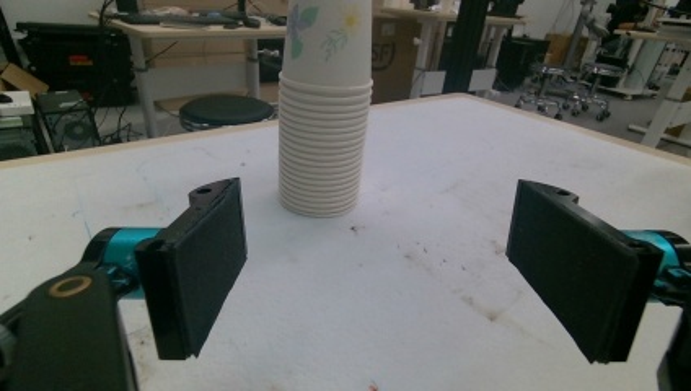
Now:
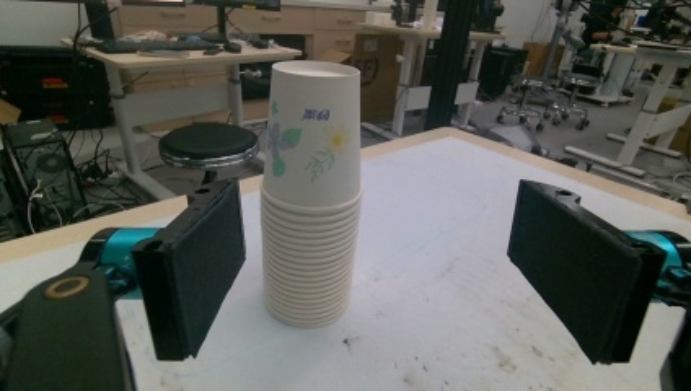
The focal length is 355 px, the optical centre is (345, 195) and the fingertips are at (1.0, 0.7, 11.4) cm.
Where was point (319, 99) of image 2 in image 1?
out of view
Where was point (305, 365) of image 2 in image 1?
[315, 241]
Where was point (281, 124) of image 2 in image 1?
[299, 5]
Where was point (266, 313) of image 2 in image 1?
[279, 206]
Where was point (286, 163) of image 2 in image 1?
[303, 43]
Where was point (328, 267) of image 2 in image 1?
[340, 153]
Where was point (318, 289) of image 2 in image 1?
[330, 176]
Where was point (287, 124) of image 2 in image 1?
[305, 4]
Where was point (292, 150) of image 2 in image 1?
[309, 29]
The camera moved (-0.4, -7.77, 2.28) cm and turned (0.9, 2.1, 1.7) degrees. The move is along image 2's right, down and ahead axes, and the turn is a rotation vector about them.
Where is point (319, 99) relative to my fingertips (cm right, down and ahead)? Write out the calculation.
In image 1: out of view, so can't triangulate
Depth ≈ 19.6 cm
Right of the camera = (x − centre x) × depth ÷ focal length = (319 − 345) × 19.6 ÷ 355 = -1.4 cm
Down from the camera = (y − centre y) × depth ÷ focal length = (99 − 195) × 19.6 ÷ 355 = -5.3 cm
Offset = (right, down, depth) − fingertips = (-1.4, -5.3, 19.6) − (1.0, 0.7, 11.4) = (-2.4, -6.0, 8.2) cm
Would closing now pinch that exact spot? no
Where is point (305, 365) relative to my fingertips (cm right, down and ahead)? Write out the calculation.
In image 1: (315, 241)
Lens distortion: small
Corrected for the turn = (315, 241) rotated by (-0.9, -2.1, -1.7) degrees = (303, 248)
Shift in y = 248 − 365 = -117 px
Pixels from centre = 248 − 195 = 53 px
Depth = (focal length × move down − pixels from centre × move ahead) ÷ shift = (355 × (-7.77) − 53 × 2.28) ÷ (-117) = (-2758.35 − 120.84) ÷ (-117) = -2879.19 ÷ (-117) = 24.6 cm
Right of the camera = (x − centre x) × depth ÷ focal length = (305 − 345) × 24.6 ÷ 355 = -2.8 cm
Down from the camera = (y − centre y) × depth ÷ focal length = (365 − 195) × 24.6 ÷ 355 = 11.8 cm
Offset = (right, down, depth) − fingertips = (-2.8, 11.8, 24.6) − (1.0, 0.7, 11.4) = (-3.8, 11.1, 13.2) cm
Would closing now pinch that exact spot? no
